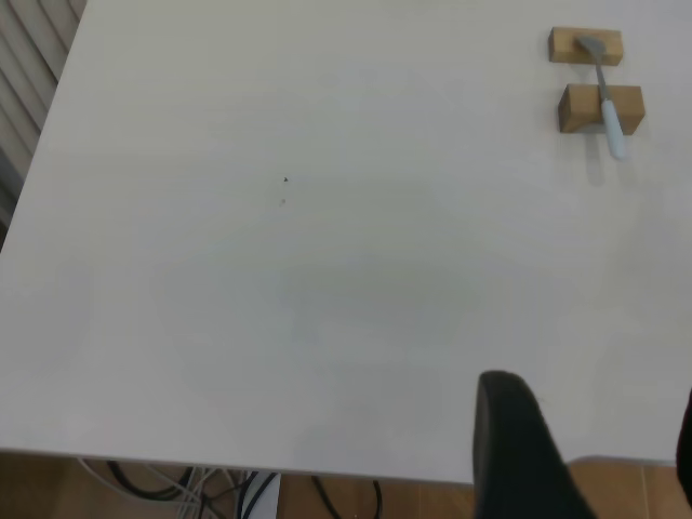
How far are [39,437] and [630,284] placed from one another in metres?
0.436

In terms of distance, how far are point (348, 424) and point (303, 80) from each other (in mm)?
307

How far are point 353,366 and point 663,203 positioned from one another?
282 mm

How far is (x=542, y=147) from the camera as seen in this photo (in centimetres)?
55.7

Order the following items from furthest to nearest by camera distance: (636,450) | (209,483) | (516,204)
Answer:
(209,483)
(516,204)
(636,450)

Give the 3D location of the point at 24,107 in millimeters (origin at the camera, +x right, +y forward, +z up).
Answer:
(-354, 720, 173)

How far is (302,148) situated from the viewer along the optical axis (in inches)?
21.92

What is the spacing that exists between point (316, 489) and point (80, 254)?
2.836 ft

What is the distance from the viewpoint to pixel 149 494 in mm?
1274

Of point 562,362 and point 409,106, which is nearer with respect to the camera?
point 562,362

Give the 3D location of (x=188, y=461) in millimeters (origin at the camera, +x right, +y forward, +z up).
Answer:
(-110, 448, -130)

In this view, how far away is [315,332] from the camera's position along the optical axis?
485 mm

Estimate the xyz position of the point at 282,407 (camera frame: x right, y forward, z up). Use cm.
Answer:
(-4.9, 46.1, -9.7)

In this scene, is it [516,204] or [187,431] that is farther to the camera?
[516,204]

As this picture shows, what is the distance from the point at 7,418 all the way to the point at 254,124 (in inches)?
11.58

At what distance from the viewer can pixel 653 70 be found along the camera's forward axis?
59.4 centimetres

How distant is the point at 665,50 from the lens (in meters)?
0.604

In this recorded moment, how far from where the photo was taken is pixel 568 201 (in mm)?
534

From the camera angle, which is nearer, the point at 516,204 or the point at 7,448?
the point at 7,448

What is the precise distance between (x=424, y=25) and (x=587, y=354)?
13.19 inches

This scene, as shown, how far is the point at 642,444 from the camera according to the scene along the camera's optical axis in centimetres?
45.0

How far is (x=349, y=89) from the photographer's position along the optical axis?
1.919 ft

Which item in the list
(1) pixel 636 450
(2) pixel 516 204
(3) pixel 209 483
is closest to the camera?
(1) pixel 636 450
